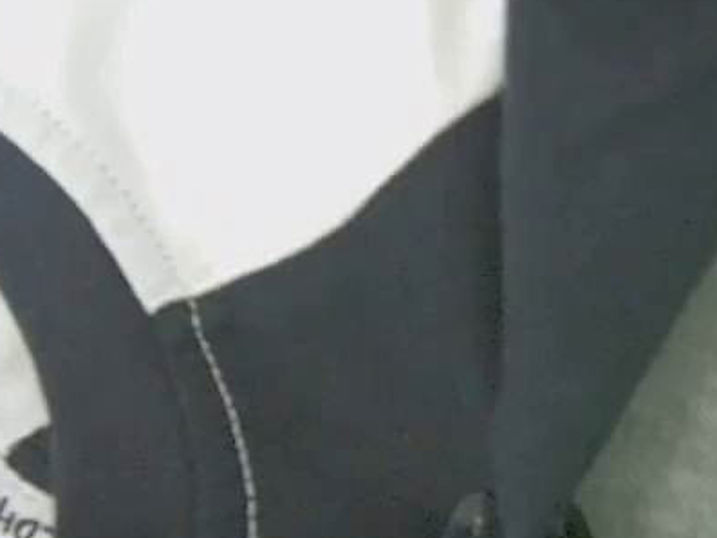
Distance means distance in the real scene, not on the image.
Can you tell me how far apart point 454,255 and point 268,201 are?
0.025m

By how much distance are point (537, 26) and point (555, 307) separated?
0.032 metres

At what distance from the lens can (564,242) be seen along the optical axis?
99 mm

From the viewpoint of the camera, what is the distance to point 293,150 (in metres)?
0.117

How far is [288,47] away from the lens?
12.0cm

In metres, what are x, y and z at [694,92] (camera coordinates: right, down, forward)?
(0.037, -0.020, 0.098)

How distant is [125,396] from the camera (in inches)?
4.55

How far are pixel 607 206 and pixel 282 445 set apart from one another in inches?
1.90

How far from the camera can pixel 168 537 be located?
11.2 centimetres

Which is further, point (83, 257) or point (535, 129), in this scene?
point (83, 257)

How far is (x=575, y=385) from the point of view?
0.314ft

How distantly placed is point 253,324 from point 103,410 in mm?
21

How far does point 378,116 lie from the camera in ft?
0.373

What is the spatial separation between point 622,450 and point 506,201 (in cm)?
3.2

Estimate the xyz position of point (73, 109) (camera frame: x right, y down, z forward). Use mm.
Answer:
(-37, -20, 128)

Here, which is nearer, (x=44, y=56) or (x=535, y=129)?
(x=535, y=129)

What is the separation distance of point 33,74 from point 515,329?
75 millimetres

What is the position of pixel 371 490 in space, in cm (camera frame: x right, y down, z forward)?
(0.1, 2.6, 10.5)

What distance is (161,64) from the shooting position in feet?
0.412

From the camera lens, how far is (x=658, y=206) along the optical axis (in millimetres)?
97
